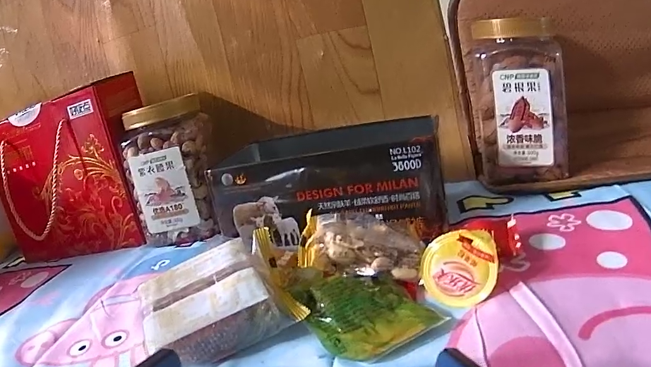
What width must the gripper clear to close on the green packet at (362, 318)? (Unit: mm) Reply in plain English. Side to side, the width of the green packet at (362, 318) is about 74 mm.
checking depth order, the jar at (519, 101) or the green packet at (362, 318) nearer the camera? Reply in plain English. In the comparison between the jar at (519, 101) and the green packet at (362, 318), the closer to the camera is the green packet.
